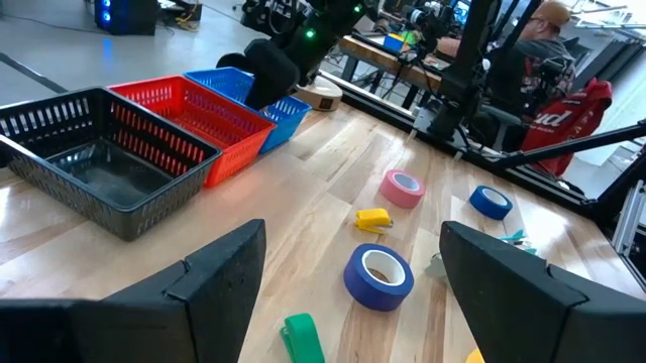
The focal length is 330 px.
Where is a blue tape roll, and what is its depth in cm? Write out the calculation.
Location: (378, 293)
Edges: (351, 256), (403, 298)
Span in pixels = sqrt((403 - 351)^2 + (298 - 256)^2) = 67 px
Actual span ≈ 5.8 cm
Distance from the camera = focal length * actual span / span in pixels = 330 * 5.8 / 67 = 28.6 cm
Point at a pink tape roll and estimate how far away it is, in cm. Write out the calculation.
Location: (402, 190)
Edges: (383, 179), (421, 198)
Span in pixels = sqrt((421 - 383)^2 + (198 - 179)^2) = 42 px
Actual span ≈ 5.9 cm
Distance from the camera = focal length * actual span / span in pixels = 330 * 5.9 / 42 = 46.4 cm
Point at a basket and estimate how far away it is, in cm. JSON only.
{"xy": [99, 152], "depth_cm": 33.9}
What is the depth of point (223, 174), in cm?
36.0
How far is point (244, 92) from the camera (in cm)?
52.9
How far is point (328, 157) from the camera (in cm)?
51.0
